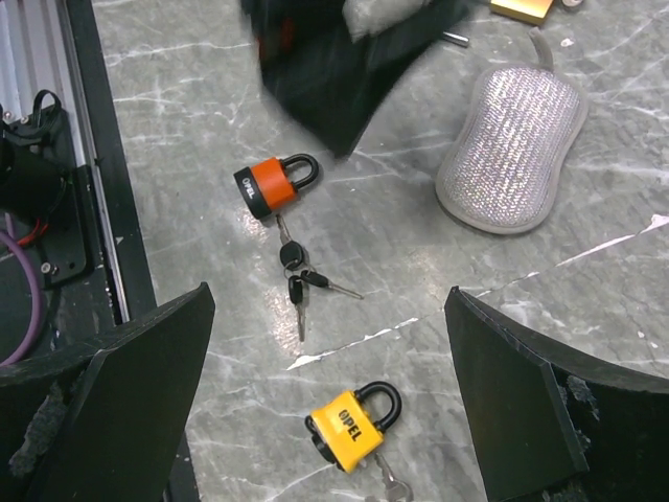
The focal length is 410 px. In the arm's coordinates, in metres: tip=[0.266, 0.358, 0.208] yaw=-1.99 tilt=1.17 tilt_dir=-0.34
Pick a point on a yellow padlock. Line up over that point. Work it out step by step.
Yellow padlock: pixel (353, 423)
Spot straight below the gripper: (379, 339)
Error right in the image ≈ -0.017 m
Error up in the image ≈ -0.061 m
Image right, in the arm's axes = (cos(yaw), sin(yaw)) = (cos(-1.99), sin(-1.99)) = (-0.407, -0.913)
Image up, in the arm's axes = (-sin(yaw), cos(yaw)) = (0.913, -0.407)
Move = error right · image right + error up · image up = -0.017 · (-0.407, -0.913) + (-0.061) · (0.913, -0.407) = (-0.049, 0.040) m
New position = tip + move = (0.266, 0.358) + (-0.049, 0.040) = (0.217, 0.398) m
Distance to move = √((-0.049)² + 0.040²) = 0.063 m
Lined up already (within 0.02 m)? 0.063 ≥ 0.02, so no
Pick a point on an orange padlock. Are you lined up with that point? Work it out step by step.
Orange padlock: pixel (274, 180)
Spot straight below the gripper: (379, 339)
Error right in the image ≈ -0.086 m
Error up in the image ≈ 0.134 m
Image right, in the arm's axes = (cos(yaw), sin(yaw)) = (cos(-1.99), sin(-1.99)) = (-0.407, -0.913)
Image up, in the arm's axes = (-sin(yaw), cos(yaw)) = (0.913, -0.407)
Move = error right · image right + error up · image up = -0.086 · (-0.407, -0.913) + 0.134 · (0.913, -0.407) = (0.157, 0.024) m
New position = tip + move = (0.266, 0.358) + (0.157, 0.024) = (0.423, 0.382) m
Distance to move = √(0.157² + 0.024²) = 0.159 m
Lined up (within 0.02 m)? 0.159 ≥ 0.02, so no
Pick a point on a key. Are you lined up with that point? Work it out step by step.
Key: pixel (392, 485)
Spot straight below the gripper: (379, 339)
Error right in the image ≈ 0.008 m
Error up in the image ≈ -0.107 m
Image right, in the arm's axes = (cos(yaw), sin(yaw)) = (cos(-1.99), sin(-1.99)) = (-0.407, -0.913)
Image up, in the arm's axes = (-sin(yaw), cos(yaw)) = (0.913, -0.407)
Move = error right · image right + error up · image up = 0.008 · (-0.407, -0.913) + (-0.107) · (0.913, -0.407) = (-0.101, 0.036) m
New position = tip + move = (0.266, 0.358) + (-0.101, 0.036) = (0.165, 0.394) m
Distance to move = √((-0.101)² + 0.036²) = 0.107 m
Lined up (within 0.02 m)? 0.107 ≥ 0.02, so no
